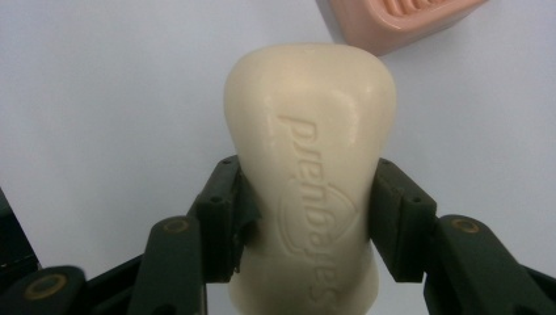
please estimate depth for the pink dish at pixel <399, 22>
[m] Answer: I'd estimate 0.14 m.
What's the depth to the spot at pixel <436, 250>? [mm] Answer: It's 68 mm away.
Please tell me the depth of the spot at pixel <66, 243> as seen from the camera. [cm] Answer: Roughly 16 cm.
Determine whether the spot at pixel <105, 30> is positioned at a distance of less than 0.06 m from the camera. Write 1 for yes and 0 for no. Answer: 0
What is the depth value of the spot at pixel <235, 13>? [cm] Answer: I'd estimate 16 cm.
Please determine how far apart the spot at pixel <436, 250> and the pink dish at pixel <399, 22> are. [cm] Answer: Estimated: 12 cm.
